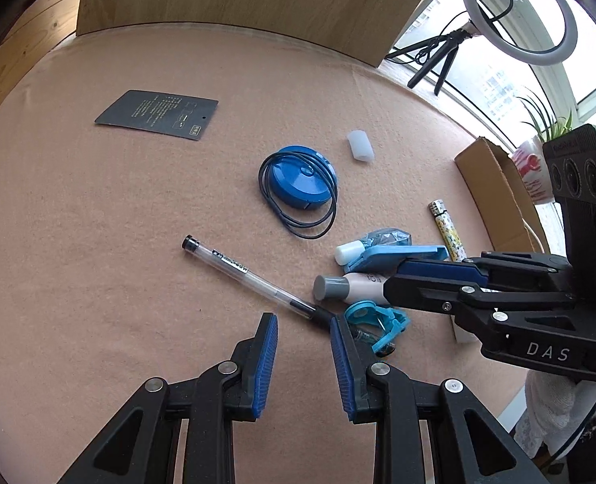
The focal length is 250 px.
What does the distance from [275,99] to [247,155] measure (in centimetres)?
8.4

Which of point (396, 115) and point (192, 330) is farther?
point (396, 115)

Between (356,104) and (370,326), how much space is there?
0.25m

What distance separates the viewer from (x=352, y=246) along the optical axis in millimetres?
156

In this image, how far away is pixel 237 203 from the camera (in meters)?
0.15

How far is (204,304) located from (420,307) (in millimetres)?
115

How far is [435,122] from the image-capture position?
35.0 centimetres

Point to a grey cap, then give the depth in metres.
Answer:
[343,288], 0.138 metres

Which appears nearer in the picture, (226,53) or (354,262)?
(354,262)

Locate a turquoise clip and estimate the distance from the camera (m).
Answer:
[377,321], 0.147 m

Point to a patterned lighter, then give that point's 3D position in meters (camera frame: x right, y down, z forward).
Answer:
(445,229), at (0.148, -0.015, 0.217)

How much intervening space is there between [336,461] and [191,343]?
0.12m

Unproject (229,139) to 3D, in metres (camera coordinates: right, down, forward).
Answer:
(-0.052, -0.078, 0.170)

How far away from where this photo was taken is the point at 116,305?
10.4cm

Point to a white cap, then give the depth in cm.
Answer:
(361, 145), 20.8 cm

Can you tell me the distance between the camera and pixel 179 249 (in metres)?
0.13

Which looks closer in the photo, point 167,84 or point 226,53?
point 167,84

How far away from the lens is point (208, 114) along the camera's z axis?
0.561 feet

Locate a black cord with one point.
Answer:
[299, 182]

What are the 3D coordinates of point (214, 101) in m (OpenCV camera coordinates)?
(-0.071, -0.121, 0.178)

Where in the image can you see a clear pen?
(246, 278)

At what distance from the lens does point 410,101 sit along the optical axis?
1.107ft

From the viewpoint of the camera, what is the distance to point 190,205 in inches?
5.54
